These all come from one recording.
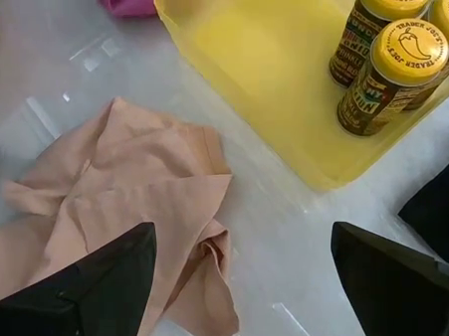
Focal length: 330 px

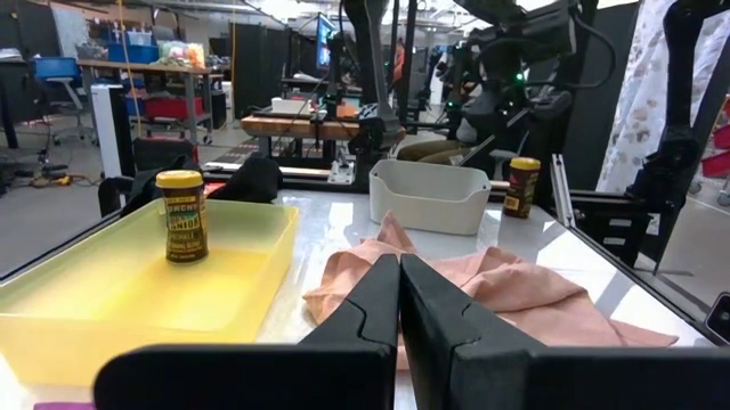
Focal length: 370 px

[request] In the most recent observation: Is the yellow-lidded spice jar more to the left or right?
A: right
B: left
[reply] B
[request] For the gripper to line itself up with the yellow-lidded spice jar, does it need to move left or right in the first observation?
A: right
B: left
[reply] A
